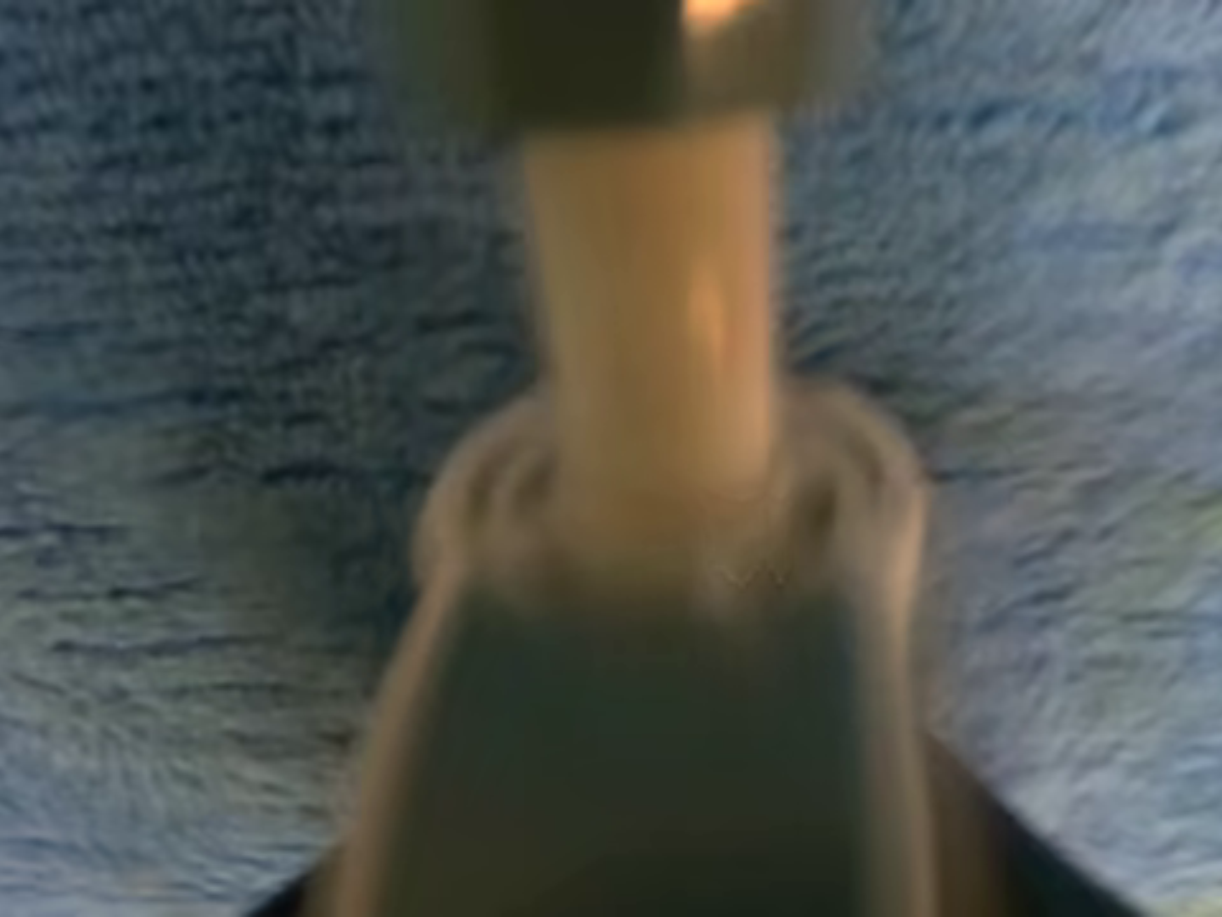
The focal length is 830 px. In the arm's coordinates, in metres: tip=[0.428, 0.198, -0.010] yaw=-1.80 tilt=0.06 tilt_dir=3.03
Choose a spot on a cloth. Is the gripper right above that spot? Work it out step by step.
Cloth: pixel (1141, 220)
Where the gripper would land: (671, 767)
Gap right in the picture ≈ 0.036 m
Gap up in the picture ≈ 0.064 m
Picture right, in the arm's axes = (cos(yaw), sin(yaw)) = (cos(-1.80), sin(-1.80)) = (-0.227, -0.974)
Picture up, in the arm's axes = (-sin(yaw), cos(yaw)) = (0.974, -0.227)
Move = gap right * picture right + gap up * picture up = 0.036 * (-0.227, -0.974) + 0.064 * (0.974, -0.227) = (0.054, -0.050) m
Goal = tip + move = (0.428, 0.198) + (0.054, -0.050) = (0.482, 0.148) m
Distance to move = sqrt(0.054^2 + (-0.050)^2) = 0.074 m
Lined up (within 0.02 m)? 0.074 >= 0.02, so no
